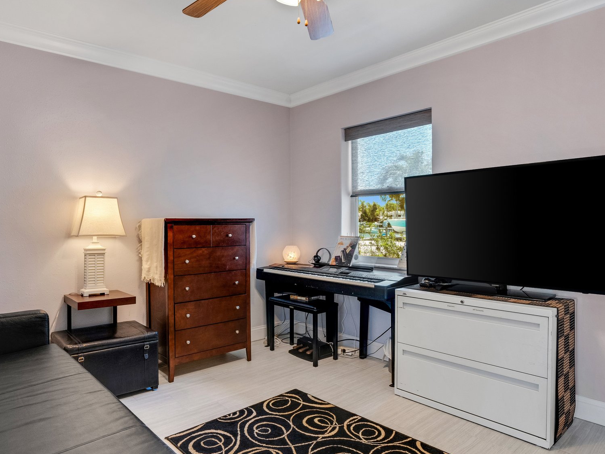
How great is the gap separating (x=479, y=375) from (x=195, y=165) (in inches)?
107

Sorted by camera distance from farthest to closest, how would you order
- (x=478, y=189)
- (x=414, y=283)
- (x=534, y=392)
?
(x=414, y=283) > (x=478, y=189) > (x=534, y=392)

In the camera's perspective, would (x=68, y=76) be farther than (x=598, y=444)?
Yes

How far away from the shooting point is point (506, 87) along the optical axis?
2.97 metres

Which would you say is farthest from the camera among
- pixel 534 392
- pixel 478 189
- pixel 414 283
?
pixel 414 283

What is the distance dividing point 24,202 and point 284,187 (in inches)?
95.1

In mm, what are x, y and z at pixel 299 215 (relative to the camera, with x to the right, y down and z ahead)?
(-40, -124, 4423)

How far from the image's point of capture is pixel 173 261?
3.05m

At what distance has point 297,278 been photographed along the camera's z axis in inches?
142

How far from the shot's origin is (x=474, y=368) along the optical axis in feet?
8.35

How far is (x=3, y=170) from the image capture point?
2.71 m

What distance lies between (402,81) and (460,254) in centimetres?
158

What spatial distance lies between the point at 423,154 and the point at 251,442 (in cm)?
251

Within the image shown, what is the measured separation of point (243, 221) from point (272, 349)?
126cm

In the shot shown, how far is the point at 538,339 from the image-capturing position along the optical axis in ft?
7.55

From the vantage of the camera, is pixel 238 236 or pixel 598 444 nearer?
pixel 598 444

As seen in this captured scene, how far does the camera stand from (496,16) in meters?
2.87

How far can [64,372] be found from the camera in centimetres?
195

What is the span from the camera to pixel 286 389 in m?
2.96

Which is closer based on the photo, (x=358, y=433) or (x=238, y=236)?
(x=358, y=433)

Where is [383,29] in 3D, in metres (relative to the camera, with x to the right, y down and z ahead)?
(0.55, -1.37, 2.99)

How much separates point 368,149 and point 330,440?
8.37ft

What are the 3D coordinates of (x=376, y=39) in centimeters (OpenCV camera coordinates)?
(54, -137, 316)
